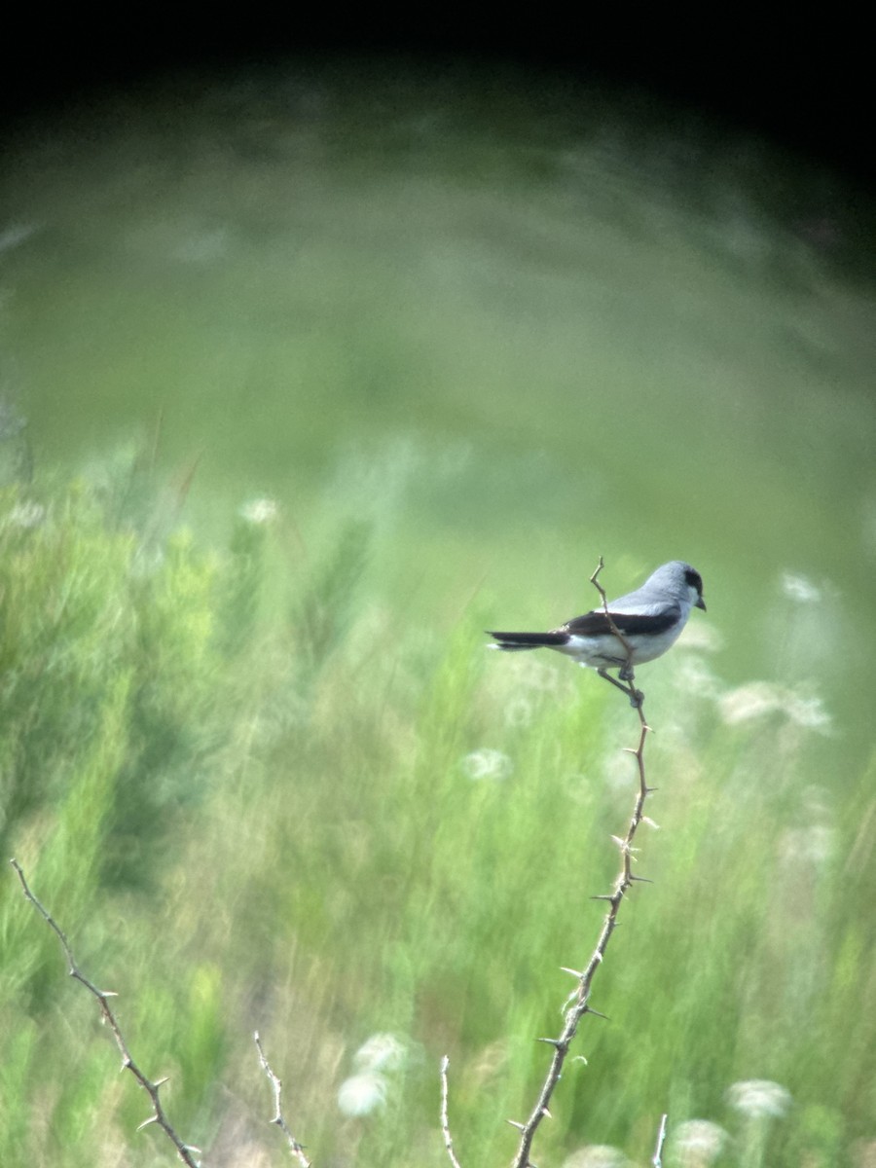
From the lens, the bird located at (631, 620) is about 1.7 m away.
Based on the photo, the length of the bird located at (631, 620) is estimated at 0.2 m.
